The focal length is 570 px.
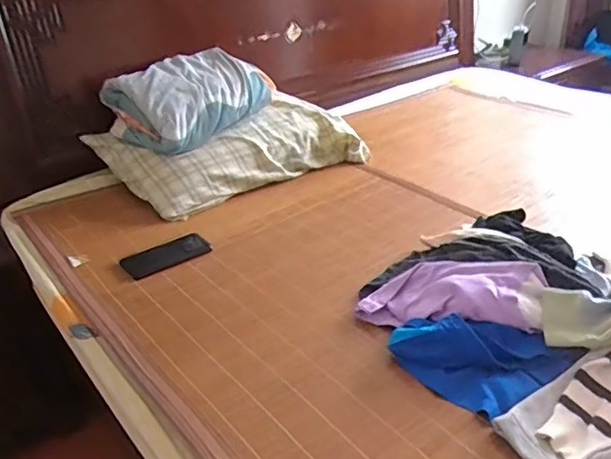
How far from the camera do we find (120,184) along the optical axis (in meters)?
1.247

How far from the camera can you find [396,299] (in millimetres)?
876

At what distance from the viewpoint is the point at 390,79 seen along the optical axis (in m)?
1.883

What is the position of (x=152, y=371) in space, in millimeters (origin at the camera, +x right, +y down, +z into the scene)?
(-209, 194, 773)

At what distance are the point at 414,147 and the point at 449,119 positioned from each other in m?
0.232

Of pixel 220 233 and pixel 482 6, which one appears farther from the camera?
pixel 482 6

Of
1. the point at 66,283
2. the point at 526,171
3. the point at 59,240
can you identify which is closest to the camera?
the point at 66,283

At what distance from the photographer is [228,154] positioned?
1.227m

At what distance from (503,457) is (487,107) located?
1.292m

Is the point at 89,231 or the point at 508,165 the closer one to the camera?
the point at 89,231

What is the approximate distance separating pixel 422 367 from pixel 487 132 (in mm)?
979

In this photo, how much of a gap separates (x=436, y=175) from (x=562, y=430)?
76.9cm

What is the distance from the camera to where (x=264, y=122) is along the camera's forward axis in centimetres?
130.3

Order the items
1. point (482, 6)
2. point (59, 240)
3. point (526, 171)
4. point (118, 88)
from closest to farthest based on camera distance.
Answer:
point (59, 240) → point (118, 88) → point (526, 171) → point (482, 6)

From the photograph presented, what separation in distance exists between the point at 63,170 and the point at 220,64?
0.442 m

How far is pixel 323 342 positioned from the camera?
2.730 feet

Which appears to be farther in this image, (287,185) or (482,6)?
(482,6)

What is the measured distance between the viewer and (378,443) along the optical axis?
26.30 inches

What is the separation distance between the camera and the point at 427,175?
134.4 cm

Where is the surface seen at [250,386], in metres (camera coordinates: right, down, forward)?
(-0.072, 0.206, 0.745)

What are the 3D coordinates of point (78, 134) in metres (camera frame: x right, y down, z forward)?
(-0.500, -0.209, 1.250)

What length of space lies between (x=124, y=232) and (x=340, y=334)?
1.724 feet

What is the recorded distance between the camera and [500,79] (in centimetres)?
195.0
